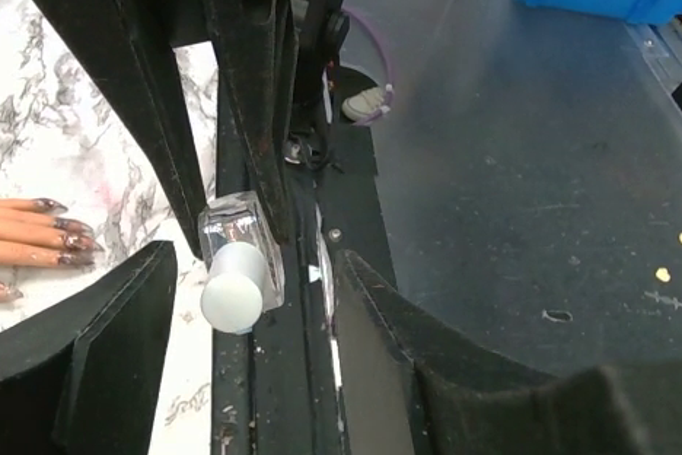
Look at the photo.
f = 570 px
On a centred gripper, which side is a bumper pad against the white cap at (232, 296) least needed, right or left?
A: right B: left
Answer: A
If this picture were projected onto a translucent screen, which side would the white cap at (232, 296) be on for someone watching from behind it: left or right?
A: left B: right
Answer: B
